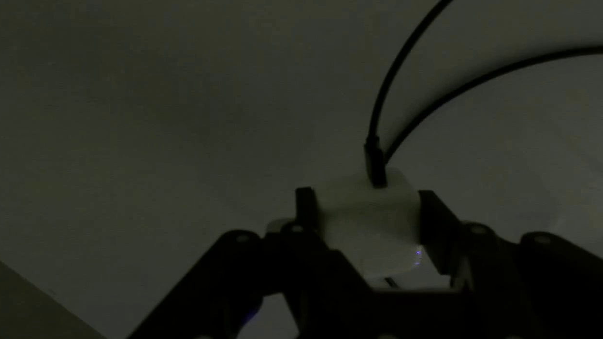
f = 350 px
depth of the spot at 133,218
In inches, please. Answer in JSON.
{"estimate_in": 9.3}
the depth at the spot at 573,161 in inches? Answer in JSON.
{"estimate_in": 8.0}
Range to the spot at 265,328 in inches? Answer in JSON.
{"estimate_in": 10.9}
